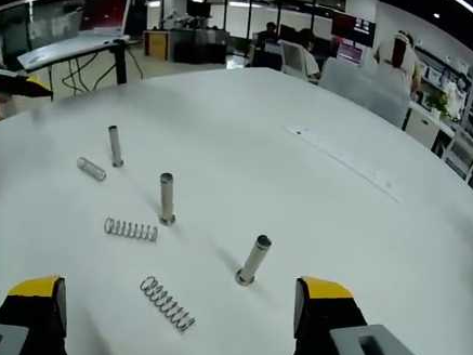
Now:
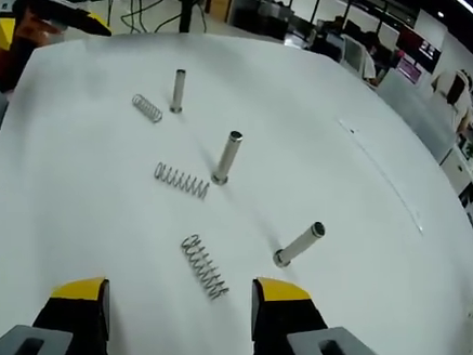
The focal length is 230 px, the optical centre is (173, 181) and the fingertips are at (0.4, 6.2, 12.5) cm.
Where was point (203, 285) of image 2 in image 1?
[169, 320]
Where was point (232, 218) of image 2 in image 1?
[185, 253]
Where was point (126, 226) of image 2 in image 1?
[88, 281]
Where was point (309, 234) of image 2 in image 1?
[256, 249]
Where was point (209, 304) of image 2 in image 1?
[180, 336]
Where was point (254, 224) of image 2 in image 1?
[210, 252]
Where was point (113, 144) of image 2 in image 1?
[65, 210]
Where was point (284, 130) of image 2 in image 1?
[226, 155]
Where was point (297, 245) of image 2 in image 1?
[251, 262]
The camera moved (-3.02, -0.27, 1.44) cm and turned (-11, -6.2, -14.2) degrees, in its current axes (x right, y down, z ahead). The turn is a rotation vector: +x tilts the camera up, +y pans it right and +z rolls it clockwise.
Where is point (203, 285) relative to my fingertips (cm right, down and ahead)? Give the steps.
Match in image 1: (169, 320)
Lens distortion: too large to triangulate
Depth by eye ≈ 15.8 cm
Right of the camera ≈ 2.2 cm
Down from the camera ≈ 7.7 cm
Offset = (right, down, depth) - fingertips = (2.2, 7.7, 15.8) - (0.4, 6.2, 12.5) = (1.8, 1.5, 3.3) cm
Would closing now pinch that exact spot? no
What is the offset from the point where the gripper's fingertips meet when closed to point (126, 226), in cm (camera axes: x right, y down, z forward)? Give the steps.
Match in image 1: (88, 281)
Lens distortion: too large to triangulate
Depth by eye ≈ 18.2 cm
Right of the camera ≈ -3.9 cm
Down from the camera ≈ 3.7 cm
Offset = (right, down, depth) - fingertips = (-3.9, 3.7, 18.2) - (0.4, 6.2, 12.5) = (-4.3, -2.5, 5.7) cm
Would closing now pinch that exact spot? no
